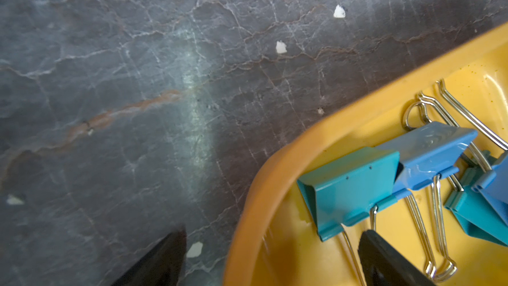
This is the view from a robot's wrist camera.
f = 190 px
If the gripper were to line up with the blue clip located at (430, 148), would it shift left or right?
right
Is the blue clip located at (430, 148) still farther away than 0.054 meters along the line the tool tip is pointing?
no
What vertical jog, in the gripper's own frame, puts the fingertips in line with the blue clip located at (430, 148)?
up 0.033 meters
